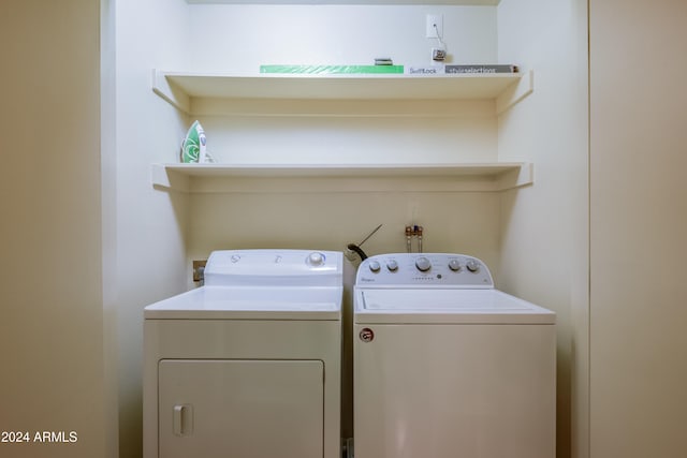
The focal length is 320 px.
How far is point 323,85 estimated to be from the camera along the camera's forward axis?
1548mm

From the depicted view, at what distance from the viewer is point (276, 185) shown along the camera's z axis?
1.73m

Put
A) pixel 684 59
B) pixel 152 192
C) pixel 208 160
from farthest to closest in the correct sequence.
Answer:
1. pixel 208 160
2. pixel 152 192
3. pixel 684 59

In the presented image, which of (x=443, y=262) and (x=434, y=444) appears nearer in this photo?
(x=434, y=444)

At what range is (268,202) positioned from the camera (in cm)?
175

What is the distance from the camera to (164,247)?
1479mm

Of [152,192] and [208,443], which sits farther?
[152,192]

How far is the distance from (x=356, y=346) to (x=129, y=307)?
0.84 meters

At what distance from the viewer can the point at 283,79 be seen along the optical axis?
1495 mm

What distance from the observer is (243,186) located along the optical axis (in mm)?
1732

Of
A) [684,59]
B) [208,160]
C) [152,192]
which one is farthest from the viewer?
[208,160]

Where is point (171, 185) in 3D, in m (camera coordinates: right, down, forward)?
(-0.79, -0.20, 1.50)

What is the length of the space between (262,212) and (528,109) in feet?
4.46

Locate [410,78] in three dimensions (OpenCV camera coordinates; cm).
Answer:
(31, -69, 148)

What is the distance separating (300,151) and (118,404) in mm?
1323

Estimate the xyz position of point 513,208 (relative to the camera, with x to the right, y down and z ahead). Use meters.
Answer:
(0.82, -0.10, 1.57)

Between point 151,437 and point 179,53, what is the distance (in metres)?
1.68

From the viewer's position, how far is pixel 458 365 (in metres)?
0.98

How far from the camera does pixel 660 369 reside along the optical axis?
87cm

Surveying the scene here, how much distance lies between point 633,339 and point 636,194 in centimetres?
40

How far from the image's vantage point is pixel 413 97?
1.72 metres

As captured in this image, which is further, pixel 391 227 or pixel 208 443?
pixel 391 227

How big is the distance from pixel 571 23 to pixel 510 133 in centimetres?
62
